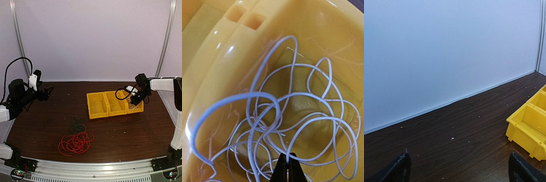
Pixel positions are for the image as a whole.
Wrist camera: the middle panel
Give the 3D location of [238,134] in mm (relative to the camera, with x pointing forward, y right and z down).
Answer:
(116, -34, 41)

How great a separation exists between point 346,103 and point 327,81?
3.1cm

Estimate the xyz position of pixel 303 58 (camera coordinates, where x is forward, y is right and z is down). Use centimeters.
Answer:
(11.7, 2.9, -3.1)

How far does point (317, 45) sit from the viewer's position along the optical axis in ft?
0.274

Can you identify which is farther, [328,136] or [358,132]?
[328,136]

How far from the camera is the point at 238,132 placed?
116mm

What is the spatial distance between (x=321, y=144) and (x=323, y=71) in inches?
2.89

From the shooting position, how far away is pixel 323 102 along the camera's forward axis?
11.4cm

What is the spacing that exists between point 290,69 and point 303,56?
18 millimetres

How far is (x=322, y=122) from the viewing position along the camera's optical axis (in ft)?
0.385

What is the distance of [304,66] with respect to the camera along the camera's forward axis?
0.117 m

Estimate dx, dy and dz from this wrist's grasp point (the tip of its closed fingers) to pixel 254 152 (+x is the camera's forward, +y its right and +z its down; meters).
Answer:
(0.020, -0.029, 0.004)

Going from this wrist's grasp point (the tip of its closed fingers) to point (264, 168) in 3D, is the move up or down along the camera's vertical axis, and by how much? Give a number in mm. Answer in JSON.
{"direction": "down", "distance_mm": 26}

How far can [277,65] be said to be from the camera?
11.8cm

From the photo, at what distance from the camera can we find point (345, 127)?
0.370 ft

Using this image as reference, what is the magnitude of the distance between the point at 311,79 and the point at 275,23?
0.257 feet

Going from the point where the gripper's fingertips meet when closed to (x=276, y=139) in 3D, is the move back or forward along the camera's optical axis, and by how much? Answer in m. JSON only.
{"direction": "forward", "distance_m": 0.024}

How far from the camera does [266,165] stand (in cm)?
11.7

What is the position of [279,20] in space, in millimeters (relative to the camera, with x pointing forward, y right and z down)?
(51, 3, -31)

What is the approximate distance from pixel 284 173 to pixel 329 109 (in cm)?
7.6

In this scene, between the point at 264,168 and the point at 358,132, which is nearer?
the point at 358,132

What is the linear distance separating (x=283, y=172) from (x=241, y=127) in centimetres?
6.2

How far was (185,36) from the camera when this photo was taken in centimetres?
12.1

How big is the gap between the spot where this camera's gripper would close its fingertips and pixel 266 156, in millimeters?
33
